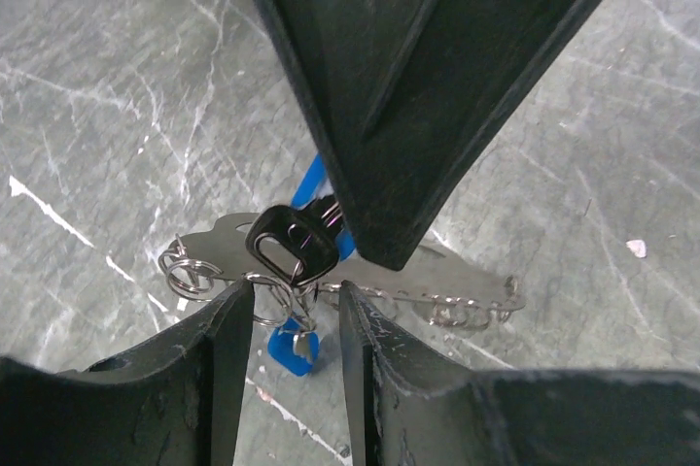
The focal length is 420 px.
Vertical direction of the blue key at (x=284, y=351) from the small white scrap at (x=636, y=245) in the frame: down
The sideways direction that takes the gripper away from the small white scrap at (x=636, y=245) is left.
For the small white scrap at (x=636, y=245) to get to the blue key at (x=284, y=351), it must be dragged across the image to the left.
